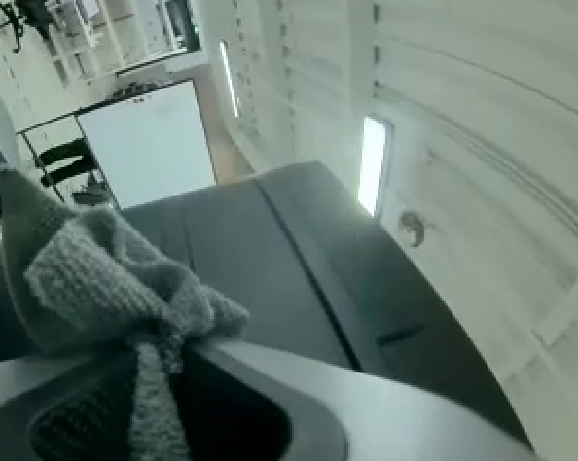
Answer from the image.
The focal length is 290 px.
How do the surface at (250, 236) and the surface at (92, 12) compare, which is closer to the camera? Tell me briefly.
Closer: the surface at (250, 236)
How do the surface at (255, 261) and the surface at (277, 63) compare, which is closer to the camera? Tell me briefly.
Closer: the surface at (255, 261)
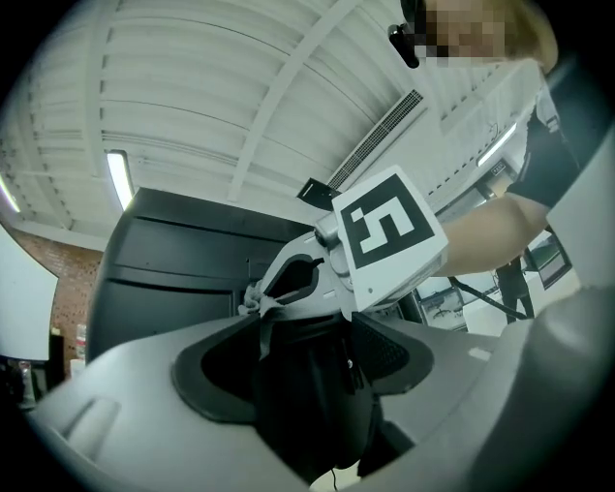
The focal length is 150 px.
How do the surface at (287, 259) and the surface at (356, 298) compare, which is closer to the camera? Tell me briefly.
Closer: the surface at (356, 298)
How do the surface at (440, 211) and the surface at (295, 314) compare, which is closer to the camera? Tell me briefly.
Closer: the surface at (295, 314)
